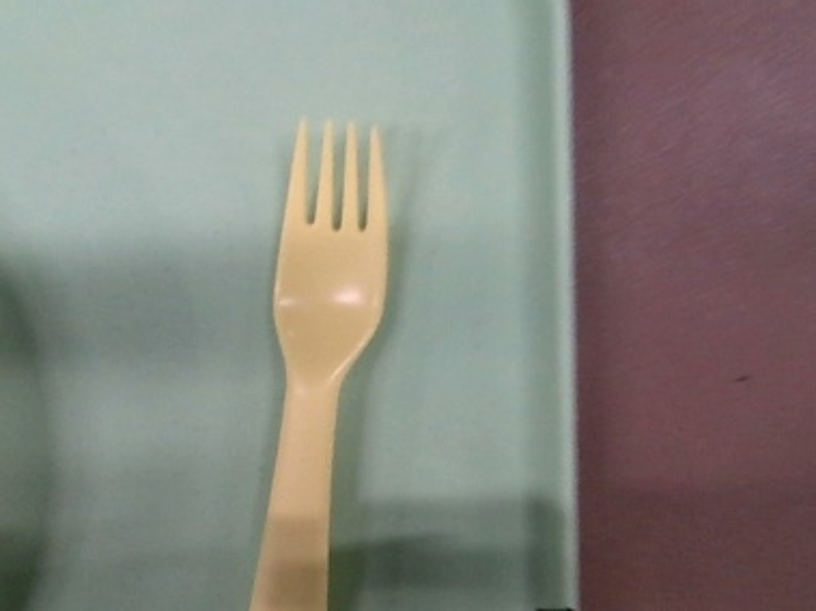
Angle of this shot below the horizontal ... 83°
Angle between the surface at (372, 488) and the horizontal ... 0°
